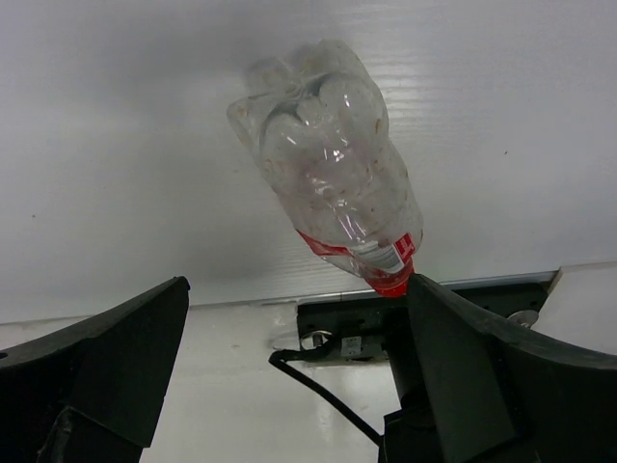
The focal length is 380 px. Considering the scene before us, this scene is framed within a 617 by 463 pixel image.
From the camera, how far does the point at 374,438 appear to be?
24.6cm

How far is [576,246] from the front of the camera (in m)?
0.286

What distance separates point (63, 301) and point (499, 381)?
0.943 feet

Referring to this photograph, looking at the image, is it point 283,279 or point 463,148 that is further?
point 283,279

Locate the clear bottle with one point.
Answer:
(333, 183)

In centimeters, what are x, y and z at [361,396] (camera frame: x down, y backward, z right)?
(18.0, -42.0, 5.6)

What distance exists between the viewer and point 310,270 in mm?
273

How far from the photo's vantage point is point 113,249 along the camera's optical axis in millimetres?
241

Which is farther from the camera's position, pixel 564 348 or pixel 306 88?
pixel 306 88

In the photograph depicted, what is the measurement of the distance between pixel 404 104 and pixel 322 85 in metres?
0.077

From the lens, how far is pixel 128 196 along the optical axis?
0.216m

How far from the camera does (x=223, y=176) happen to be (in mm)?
214

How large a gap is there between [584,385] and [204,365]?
32.9cm

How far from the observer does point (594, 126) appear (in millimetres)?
220

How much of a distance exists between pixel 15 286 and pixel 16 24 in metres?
0.174

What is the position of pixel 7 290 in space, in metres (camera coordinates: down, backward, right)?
(0.038, -0.256, -0.206)

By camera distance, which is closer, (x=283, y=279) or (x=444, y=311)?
(x=444, y=311)

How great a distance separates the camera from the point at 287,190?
6.07 inches
